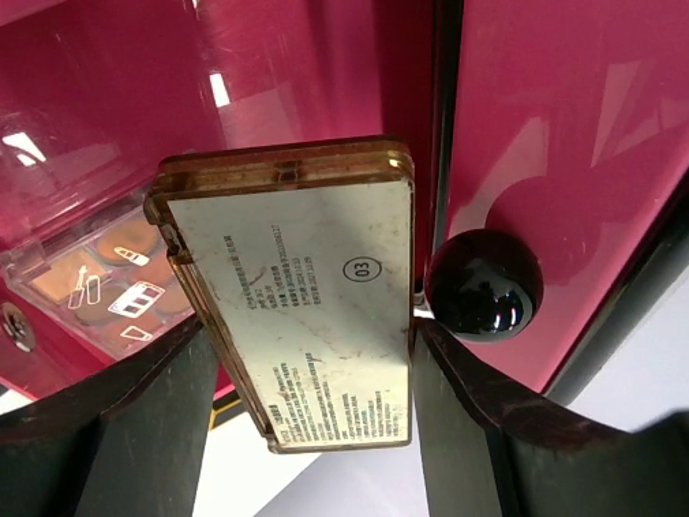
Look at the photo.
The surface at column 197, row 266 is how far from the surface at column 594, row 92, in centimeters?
The distance is about 8.6 centimeters.
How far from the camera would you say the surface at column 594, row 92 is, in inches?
Close to 3.9 inches.
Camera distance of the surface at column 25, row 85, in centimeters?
Estimated at 12.5 centimeters.
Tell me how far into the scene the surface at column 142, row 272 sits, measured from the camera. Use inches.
The camera is 7.1 inches from the surface at column 142, row 272.
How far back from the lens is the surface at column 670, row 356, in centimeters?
About 46.5 centimeters.
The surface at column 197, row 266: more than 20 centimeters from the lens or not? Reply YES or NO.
NO
